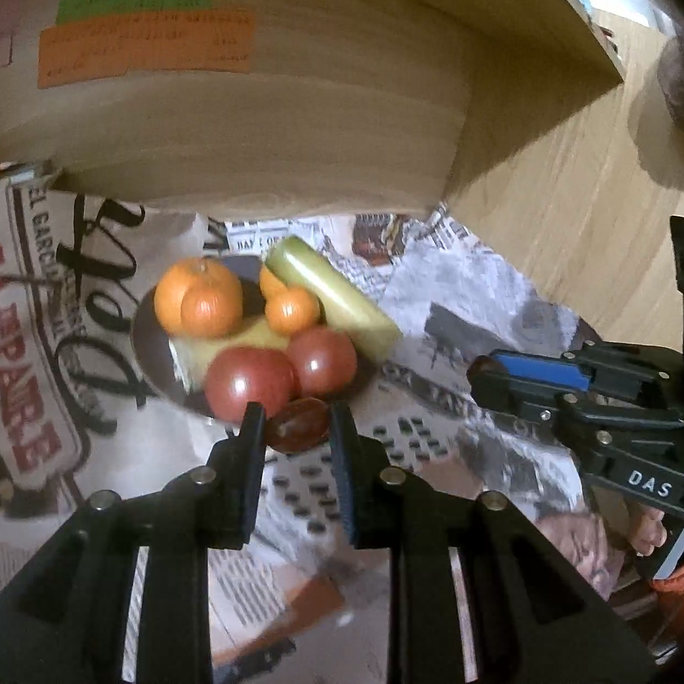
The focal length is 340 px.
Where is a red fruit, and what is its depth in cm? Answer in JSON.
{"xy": [243, 374], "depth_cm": 17.0}
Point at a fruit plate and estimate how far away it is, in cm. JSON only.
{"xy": [155, 349], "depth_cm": 22.2}
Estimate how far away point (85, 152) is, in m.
0.238
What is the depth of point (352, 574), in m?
0.141
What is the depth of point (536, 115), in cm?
27.3
